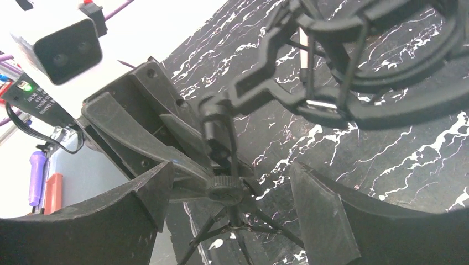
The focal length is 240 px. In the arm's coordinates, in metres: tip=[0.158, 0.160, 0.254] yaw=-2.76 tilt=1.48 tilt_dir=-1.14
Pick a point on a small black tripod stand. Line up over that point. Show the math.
Small black tripod stand: pixel (230, 191)
Going straight down, the gripper lands at: (231, 165)
Gap right in the picture ≈ -0.004 m
Gap up in the picture ≈ -0.015 m
Picture right, in the arm's axes = (cos(yaw), sin(yaw)) = (cos(-2.76), sin(-2.76)) = (-0.928, -0.372)
Picture up, in the arm's axes = (-sin(yaw), cos(yaw)) = (0.372, -0.928)
Move = gap right × picture right + gap up × picture up = -0.004 × (-0.928, -0.372) + (-0.015) × (0.372, -0.928) = (-0.002, 0.015) m
New position = tip + move = (0.158, 0.160) + (-0.002, 0.015) = (0.156, 0.175) m
Length of the move = √((-0.002)² + 0.015²) = 0.015 m
Lined up before moving (within 0.02 m)? 0.015 < 0.02, so yes
